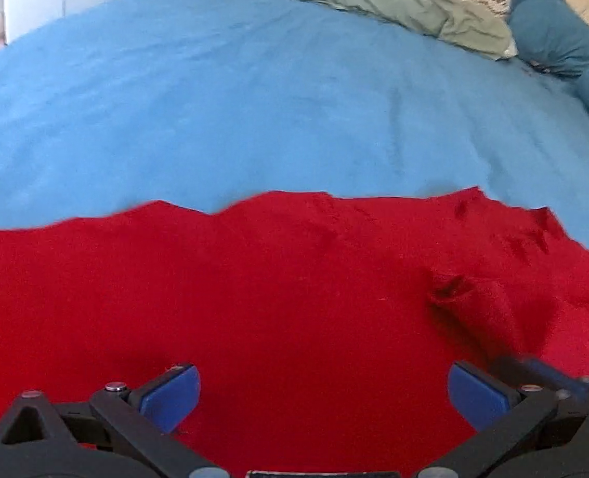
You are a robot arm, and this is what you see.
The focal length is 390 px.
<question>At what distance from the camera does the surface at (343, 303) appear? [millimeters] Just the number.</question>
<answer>199</answer>
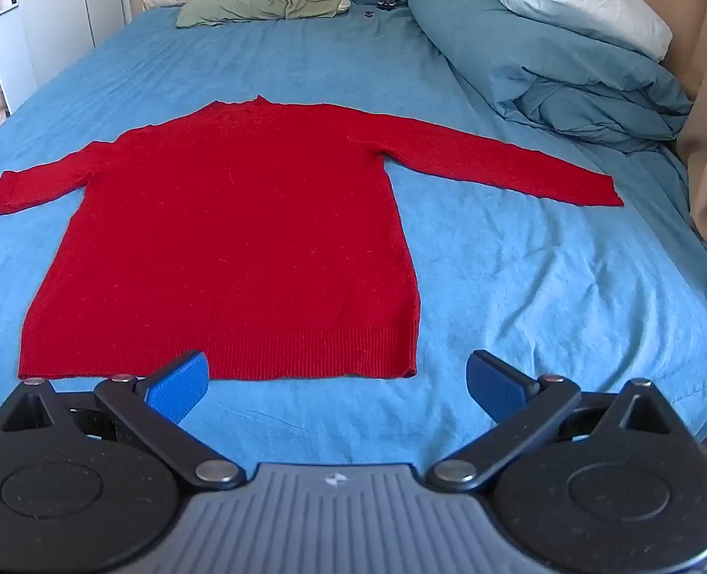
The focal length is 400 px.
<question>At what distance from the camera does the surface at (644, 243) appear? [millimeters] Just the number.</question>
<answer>514</answer>
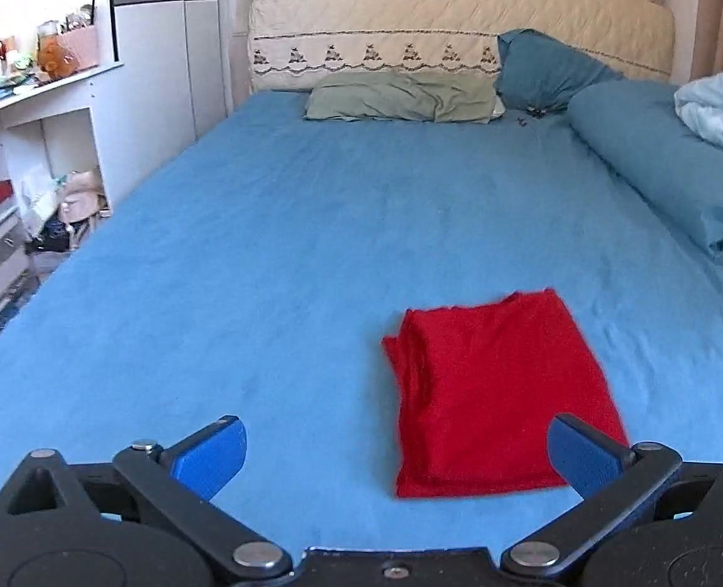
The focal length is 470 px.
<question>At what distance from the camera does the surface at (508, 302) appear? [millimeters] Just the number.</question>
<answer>563</answer>
